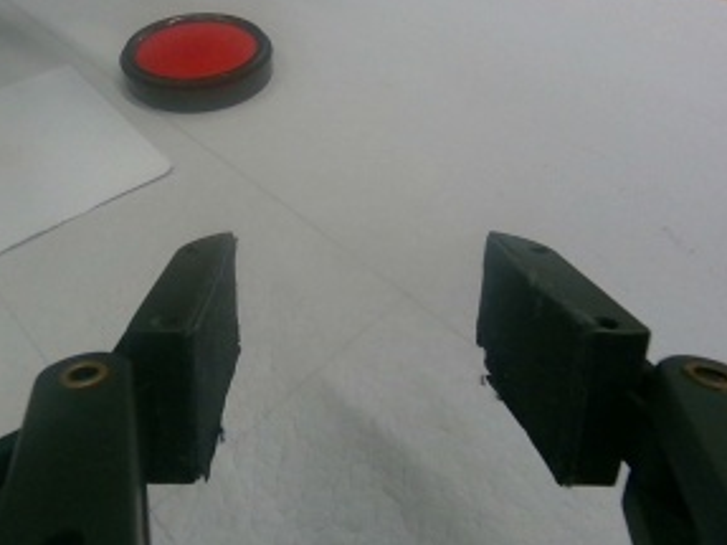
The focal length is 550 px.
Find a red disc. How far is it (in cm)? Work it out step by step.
Position in the image: (193, 49)
Edge pixels: (138, 49), (257, 49)
Size in pixels = 257 - 138 = 119 px
Physical size ≈ 5.5 cm
Distance = focal length · physical size / size in pixels = 550 · 5.5 / 119 = 25.4 cm
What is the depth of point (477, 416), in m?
0.142
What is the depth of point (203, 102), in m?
0.235
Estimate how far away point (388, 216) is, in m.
0.193
